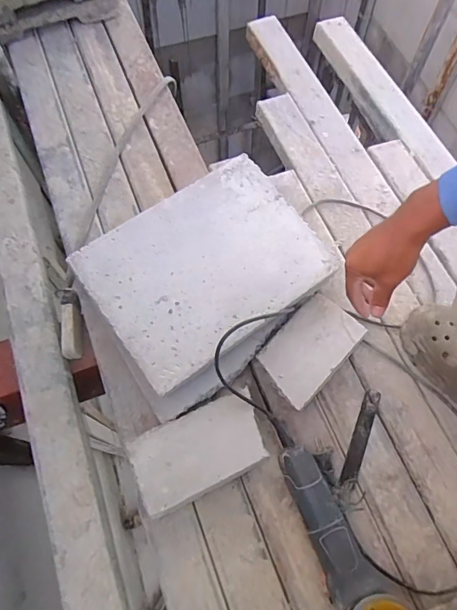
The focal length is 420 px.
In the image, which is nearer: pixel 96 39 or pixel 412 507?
pixel 412 507

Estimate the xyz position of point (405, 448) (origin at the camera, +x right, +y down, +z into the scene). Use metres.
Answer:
(0.277, 0.223, 0.664)

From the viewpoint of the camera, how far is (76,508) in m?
0.62

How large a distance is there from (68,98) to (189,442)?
0.82 m

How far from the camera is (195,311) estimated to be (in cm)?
64.2

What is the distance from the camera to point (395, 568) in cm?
59.8

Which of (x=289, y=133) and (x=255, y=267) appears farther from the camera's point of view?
(x=289, y=133)

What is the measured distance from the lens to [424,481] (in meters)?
0.64

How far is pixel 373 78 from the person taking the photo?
0.99 metres

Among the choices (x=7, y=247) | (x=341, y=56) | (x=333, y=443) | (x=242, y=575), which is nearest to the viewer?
(x=242, y=575)

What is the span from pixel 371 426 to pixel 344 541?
179mm

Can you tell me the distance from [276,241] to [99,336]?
341 millimetres

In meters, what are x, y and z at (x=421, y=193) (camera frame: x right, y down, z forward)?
(0.223, -0.129, 0.491)

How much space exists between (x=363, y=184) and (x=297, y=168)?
0.454ft

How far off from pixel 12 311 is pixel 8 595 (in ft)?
1.81

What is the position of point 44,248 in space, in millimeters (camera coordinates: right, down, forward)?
(-355, -109, 818)

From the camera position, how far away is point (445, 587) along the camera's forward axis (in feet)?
1.94

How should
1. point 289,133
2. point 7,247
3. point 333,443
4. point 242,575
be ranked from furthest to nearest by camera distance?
point 289,133
point 7,247
point 333,443
point 242,575

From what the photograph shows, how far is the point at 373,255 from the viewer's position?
1.715ft

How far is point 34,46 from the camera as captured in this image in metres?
1.04

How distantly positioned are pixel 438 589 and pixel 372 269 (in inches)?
18.00

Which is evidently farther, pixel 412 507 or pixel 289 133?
pixel 289 133

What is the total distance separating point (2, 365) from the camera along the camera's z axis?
78.0cm
